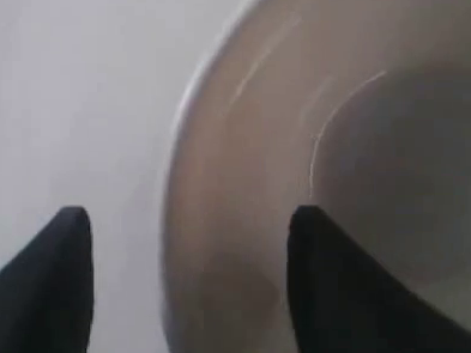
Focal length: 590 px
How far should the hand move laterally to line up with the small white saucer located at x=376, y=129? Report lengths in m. 0.046 m right
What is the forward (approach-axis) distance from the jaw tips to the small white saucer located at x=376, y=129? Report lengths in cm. 3.2 cm
